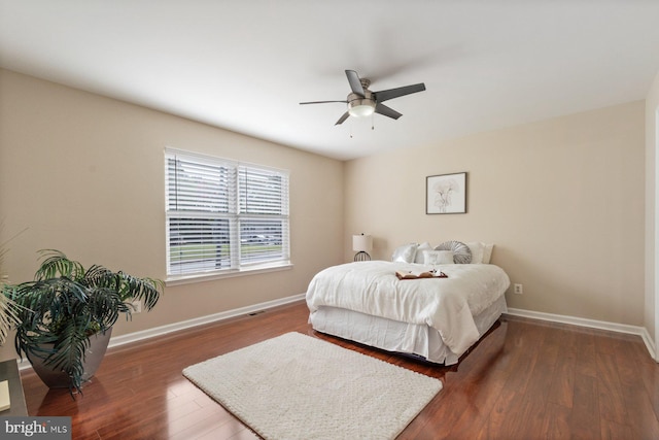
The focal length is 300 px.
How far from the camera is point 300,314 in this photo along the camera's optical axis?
4.08 metres

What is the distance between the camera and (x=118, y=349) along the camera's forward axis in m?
2.94

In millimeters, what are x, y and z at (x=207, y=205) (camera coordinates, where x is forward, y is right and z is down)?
(3824, -1530, -181)

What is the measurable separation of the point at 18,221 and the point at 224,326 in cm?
214

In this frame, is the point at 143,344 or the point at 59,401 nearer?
the point at 59,401

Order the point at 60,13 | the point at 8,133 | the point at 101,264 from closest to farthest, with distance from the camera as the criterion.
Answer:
the point at 60,13
the point at 8,133
the point at 101,264

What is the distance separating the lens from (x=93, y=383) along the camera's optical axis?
232 cm

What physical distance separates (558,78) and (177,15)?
10.1 feet

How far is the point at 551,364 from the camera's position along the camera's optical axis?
256cm

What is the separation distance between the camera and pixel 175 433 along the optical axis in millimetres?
1755

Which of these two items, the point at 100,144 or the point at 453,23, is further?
the point at 100,144

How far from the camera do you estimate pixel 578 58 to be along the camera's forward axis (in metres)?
2.36

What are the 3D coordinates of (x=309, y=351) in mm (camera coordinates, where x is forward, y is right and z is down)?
(2822, -186, 1220)

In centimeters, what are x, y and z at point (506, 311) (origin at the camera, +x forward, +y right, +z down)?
(388, 225, 117)

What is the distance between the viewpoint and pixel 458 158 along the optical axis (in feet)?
14.4

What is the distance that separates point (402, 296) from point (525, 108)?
8.35ft

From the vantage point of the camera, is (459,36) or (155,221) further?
(155,221)

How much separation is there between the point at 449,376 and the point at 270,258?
9.63 feet

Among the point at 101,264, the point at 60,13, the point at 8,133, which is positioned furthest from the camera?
the point at 101,264

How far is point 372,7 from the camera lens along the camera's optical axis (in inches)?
71.7

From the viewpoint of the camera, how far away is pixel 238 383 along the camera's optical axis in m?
2.25

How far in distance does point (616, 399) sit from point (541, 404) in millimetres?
536

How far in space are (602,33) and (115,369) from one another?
4.43 meters
